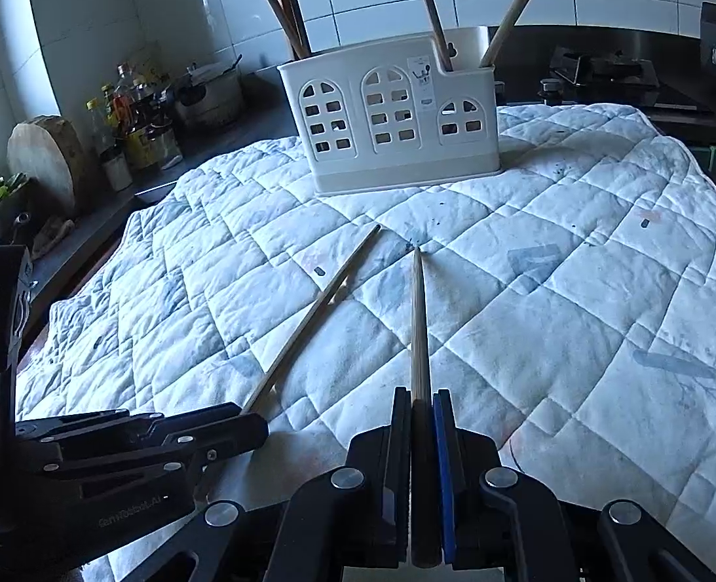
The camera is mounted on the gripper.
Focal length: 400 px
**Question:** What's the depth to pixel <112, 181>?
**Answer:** The estimated depth of pixel <112, 181> from the camera is 85.1cm.

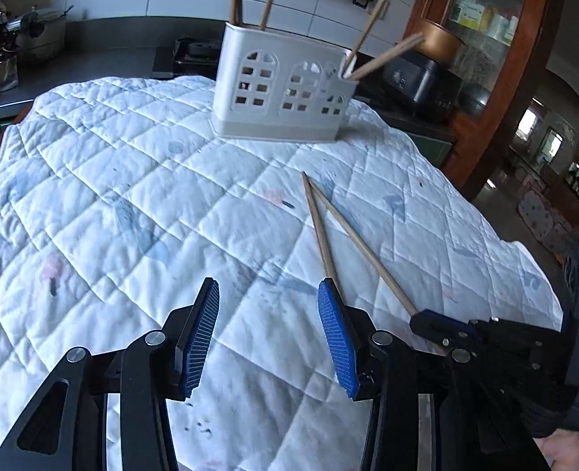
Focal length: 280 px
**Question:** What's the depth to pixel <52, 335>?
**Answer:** The estimated depth of pixel <52, 335> from the camera is 11.8cm.

